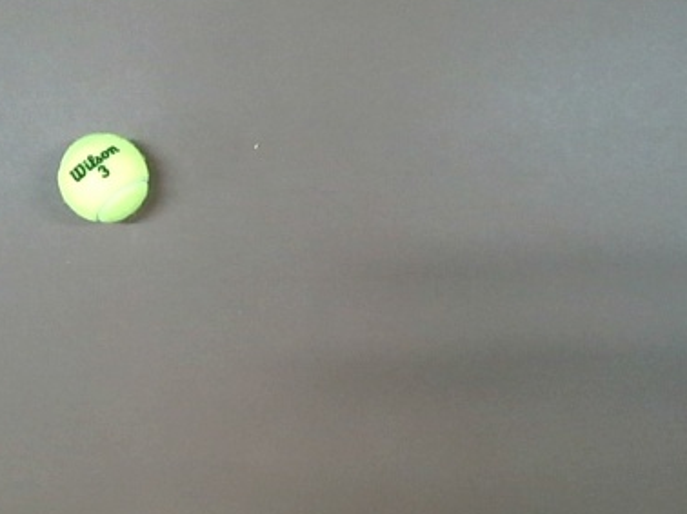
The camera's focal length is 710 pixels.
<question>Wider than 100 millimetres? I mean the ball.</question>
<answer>no</answer>
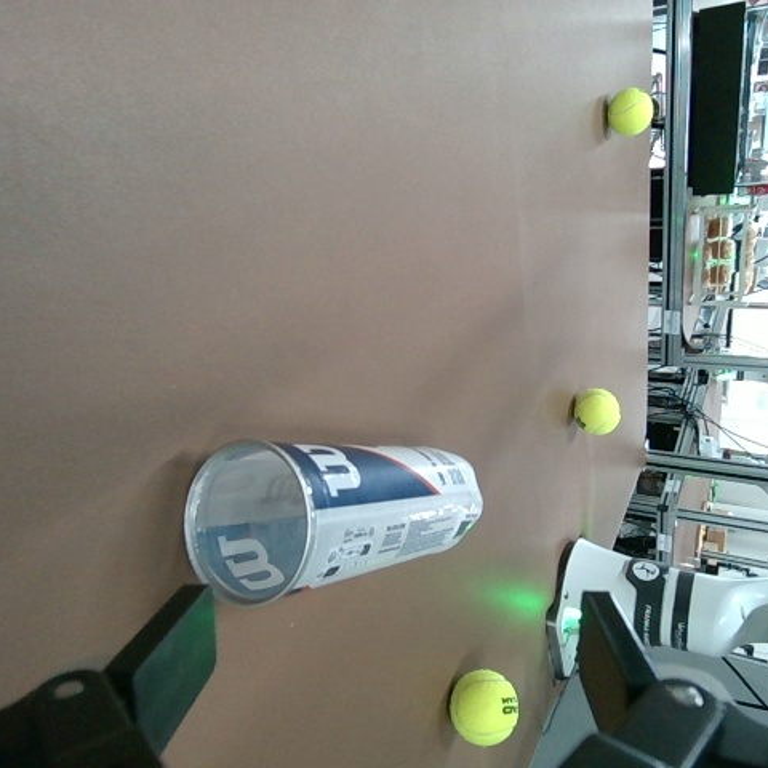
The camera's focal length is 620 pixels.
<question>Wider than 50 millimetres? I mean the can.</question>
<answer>yes</answer>
